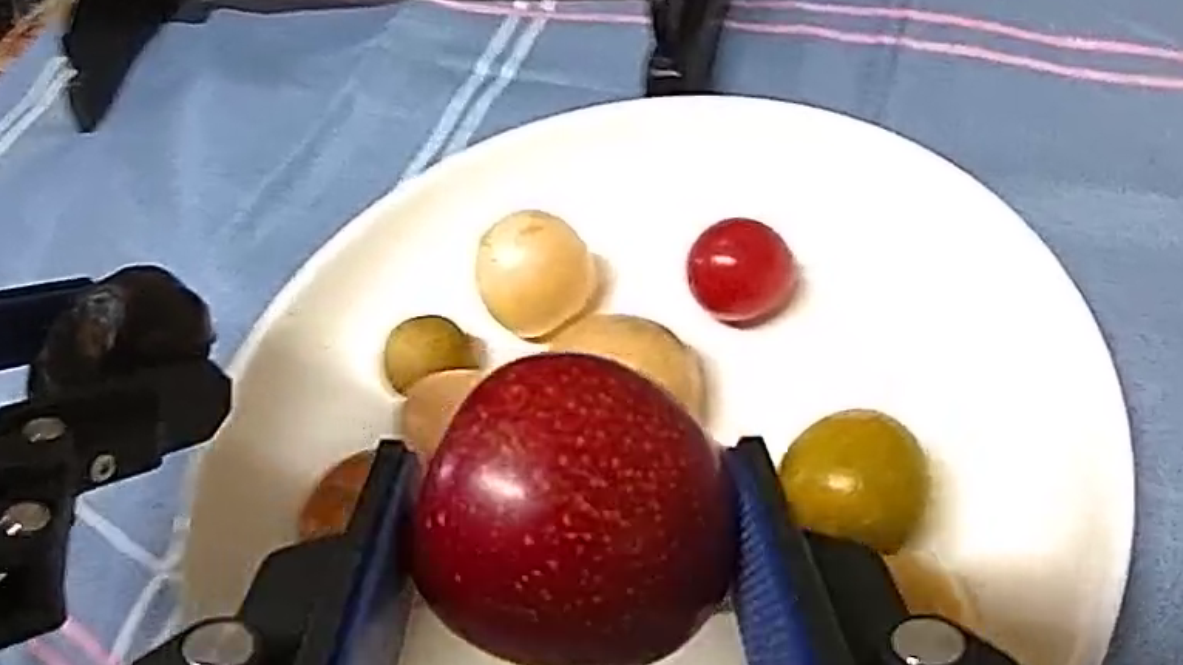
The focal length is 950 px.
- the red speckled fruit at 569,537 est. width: 37 mm
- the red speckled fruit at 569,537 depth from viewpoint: 96 mm
